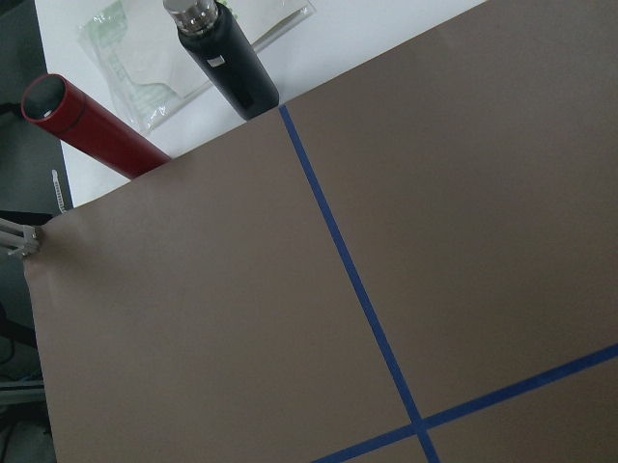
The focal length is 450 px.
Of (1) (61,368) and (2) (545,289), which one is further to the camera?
(1) (61,368)

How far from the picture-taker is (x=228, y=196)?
541mm

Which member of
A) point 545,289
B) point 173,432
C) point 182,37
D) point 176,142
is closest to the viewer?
point 545,289

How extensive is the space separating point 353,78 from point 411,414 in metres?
0.378

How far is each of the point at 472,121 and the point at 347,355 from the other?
0.284 meters

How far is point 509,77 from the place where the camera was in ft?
1.605

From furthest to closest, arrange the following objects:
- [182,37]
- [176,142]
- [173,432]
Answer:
[176,142] > [182,37] > [173,432]

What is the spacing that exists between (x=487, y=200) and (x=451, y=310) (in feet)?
0.391

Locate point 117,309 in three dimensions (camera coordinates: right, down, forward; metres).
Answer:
(-0.231, 0.090, 0.539)

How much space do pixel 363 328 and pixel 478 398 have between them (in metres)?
0.123

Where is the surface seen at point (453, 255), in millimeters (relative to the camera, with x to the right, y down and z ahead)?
(146, 21, 455)

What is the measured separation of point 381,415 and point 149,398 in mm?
256

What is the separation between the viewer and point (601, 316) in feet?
1.330

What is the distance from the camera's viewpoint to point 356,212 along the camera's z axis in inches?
19.42

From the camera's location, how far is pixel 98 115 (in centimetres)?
54.0

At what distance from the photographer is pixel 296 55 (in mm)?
687

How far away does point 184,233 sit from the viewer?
1.781ft

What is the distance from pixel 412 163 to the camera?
49.2 cm

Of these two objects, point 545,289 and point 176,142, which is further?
point 176,142

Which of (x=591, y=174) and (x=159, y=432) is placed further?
(x=159, y=432)

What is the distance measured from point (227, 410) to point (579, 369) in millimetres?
341

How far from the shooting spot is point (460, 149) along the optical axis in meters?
0.482

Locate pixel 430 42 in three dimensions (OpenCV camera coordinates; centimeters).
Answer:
(14.1, -22.4, 52.6)
